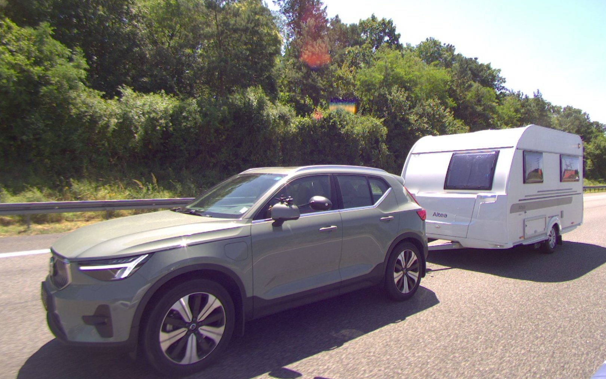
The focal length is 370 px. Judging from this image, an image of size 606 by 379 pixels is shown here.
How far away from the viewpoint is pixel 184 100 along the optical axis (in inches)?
731

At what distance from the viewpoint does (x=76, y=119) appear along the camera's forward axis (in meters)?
15.2

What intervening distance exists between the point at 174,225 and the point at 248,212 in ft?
2.30

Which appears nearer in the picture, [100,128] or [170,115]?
[100,128]

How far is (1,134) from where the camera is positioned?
1437 cm

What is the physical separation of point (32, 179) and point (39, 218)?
210 centimetres

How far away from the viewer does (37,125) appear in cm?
1430

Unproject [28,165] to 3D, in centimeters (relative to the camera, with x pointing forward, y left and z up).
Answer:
(1453, 1038, 87)

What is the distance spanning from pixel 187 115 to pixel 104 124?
375 centimetres

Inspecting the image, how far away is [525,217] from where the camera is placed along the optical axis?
634 centimetres

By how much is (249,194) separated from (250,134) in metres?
15.8

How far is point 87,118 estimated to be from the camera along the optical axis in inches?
597

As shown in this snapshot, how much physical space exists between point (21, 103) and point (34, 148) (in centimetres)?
173

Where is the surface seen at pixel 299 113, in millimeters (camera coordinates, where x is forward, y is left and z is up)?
(24345, 236, 4844)

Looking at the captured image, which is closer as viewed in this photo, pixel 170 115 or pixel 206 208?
pixel 206 208

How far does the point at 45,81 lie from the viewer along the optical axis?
50.4ft

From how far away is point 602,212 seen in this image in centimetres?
1541

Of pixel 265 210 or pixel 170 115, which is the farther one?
pixel 170 115

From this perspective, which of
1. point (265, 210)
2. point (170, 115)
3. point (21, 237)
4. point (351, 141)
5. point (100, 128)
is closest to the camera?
point (265, 210)

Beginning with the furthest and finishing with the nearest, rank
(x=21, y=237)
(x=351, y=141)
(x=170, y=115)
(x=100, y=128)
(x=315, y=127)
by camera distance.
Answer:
(x=351, y=141)
(x=315, y=127)
(x=170, y=115)
(x=100, y=128)
(x=21, y=237)

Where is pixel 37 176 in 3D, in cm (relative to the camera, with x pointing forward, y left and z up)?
(1419, 981, 48)

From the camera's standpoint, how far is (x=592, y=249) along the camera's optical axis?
7.52 metres

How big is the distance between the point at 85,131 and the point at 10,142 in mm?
2447
